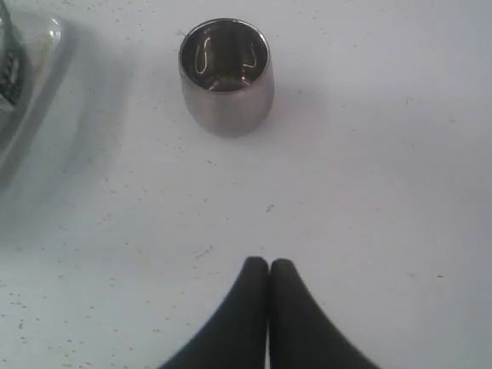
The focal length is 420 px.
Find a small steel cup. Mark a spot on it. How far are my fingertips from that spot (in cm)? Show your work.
Where the fingertips would meet: at (269, 298), depth ≈ 12.0 cm
Small steel cup: at (224, 59), depth ≈ 34.7 cm
Ahead = object depth - fingertip depth = 34.7 - 12.0 = 22.7 cm
Right of the fingertips ≈ -3.8 cm
Down from the fingertips ≈ -13.8 cm
Distance = √(ahead² + right² + down²) = √(22.7² + (-3.8)² + (-13.8)²) = 26.8 cm
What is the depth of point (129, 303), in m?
0.315
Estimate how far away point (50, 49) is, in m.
0.404
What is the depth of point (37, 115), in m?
0.378
